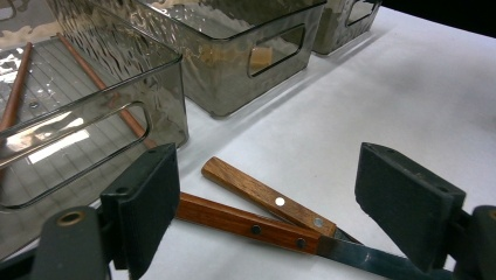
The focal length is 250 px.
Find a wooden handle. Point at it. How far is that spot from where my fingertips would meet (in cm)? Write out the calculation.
Where the fingertips would meet: at (269, 157), depth ≈ 11.4 cm
Wooden handle: at (236, 181), depth ≈ 17.6 cm
Forward = object depth - fingertip depth = 17.6 - 11.4 = 6.2 cm
Right of the fingertips ≈ -1.7 cm
Down from the fingertips ≈ 2.1 cm
Total distance = √(forward² + right² + down²) = √(6.2² + (-1.7)² + 2.1²) = 6.8 cm
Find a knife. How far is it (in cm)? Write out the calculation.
Location: (200, 211)
Opposite edges: (310, 254), (317, 232)
Span in pixels = √((317 - 310)² + (254 - 232)²) = 23 px
True span ≈ 1.3 cm
Depth = focal length · true span / span in pixels = 250 · 1.3 / 23 = 14.1 cm
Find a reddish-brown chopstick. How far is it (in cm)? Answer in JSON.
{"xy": [80, 60], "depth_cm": 27.3}
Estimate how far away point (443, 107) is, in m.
0.28
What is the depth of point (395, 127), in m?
0.24
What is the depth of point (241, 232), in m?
0.15
